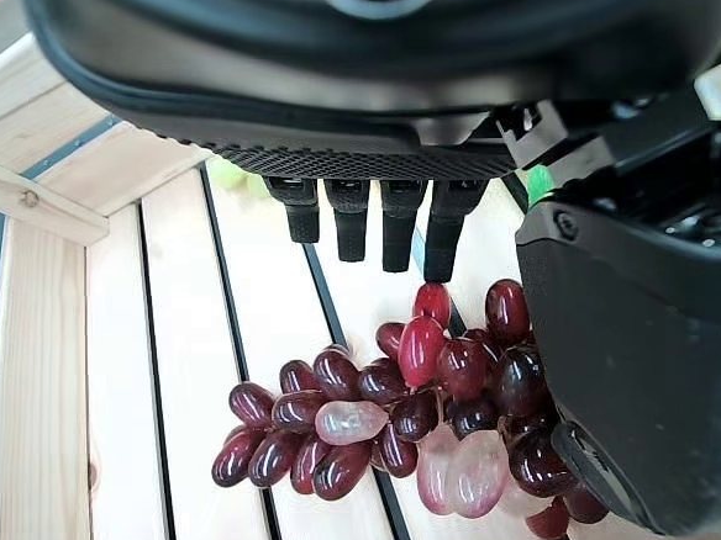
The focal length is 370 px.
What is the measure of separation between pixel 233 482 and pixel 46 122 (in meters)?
0.278

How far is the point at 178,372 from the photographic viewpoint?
26.9 centimetres

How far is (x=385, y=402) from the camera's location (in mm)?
168

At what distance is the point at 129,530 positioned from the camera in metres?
0.241

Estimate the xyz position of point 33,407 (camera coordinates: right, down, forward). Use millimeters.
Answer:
(-216, 92, 251)

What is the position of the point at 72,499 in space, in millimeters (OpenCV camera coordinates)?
(-189, 151, 243)

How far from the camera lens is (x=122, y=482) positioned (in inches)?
10.01

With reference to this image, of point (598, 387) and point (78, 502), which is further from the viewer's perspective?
point (78, 502)

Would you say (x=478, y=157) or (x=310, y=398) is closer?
(x=478, y=157)

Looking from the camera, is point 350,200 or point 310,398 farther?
point 310,398

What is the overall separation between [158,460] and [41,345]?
4.76 inches

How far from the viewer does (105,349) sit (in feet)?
0.981

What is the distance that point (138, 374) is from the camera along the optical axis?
280 millimetres

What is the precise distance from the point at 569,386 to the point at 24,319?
0.344m

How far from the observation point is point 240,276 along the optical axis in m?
0.276

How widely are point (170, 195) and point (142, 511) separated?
0.240 m

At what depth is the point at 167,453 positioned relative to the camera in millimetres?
251
